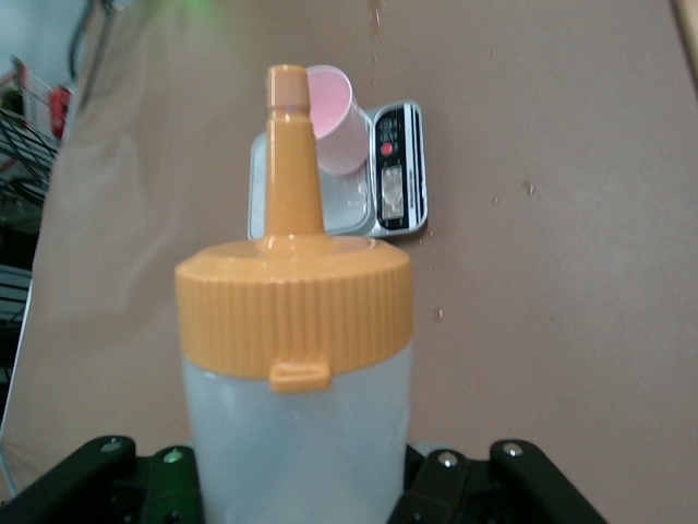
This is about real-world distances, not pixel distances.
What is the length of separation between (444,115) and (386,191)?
108 mm

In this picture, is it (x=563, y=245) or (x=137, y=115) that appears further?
(x=137, y=115)

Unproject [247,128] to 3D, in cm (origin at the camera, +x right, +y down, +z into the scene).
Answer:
(-13.9, -18.0, 56.0)

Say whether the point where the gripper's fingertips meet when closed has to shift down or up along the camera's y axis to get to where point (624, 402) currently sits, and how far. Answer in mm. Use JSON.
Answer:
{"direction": "down", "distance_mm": 47}

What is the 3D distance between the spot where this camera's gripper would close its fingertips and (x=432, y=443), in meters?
0.243

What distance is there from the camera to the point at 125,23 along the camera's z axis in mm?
751

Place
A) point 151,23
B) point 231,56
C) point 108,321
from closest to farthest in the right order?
point 108,321
point 231,56
point 151,23

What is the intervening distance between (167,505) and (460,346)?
324 mm

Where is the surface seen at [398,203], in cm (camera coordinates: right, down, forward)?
(4.7, -6.0, 42.1)

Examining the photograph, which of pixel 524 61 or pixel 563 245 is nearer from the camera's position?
pixel 563 245

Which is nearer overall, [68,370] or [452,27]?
[452,27]

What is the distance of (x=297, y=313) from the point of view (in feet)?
0.223

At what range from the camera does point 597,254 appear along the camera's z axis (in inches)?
14.02

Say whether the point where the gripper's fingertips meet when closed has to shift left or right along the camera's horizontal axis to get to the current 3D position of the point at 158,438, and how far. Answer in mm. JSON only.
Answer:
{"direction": "left", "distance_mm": 215}

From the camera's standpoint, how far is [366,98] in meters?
0.495

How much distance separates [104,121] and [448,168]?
1.953ft

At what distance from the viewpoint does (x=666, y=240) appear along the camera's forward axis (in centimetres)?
33.8

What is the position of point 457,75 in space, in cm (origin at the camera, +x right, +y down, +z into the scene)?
(11.5, -20.4, 45.5)

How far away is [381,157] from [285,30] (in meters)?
0.282

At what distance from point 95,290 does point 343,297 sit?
64.3cm

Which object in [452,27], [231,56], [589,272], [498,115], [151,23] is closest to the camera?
[589,272]

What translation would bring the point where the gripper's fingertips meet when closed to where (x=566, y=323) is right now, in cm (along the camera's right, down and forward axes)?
(19.1, -1.0, 18.8)

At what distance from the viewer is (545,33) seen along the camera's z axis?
42.7cm

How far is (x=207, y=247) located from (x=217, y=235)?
2.0cm

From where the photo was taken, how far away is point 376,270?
0.247ft

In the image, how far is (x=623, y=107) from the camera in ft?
1.242

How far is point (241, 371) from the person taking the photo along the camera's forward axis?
0.227 feet
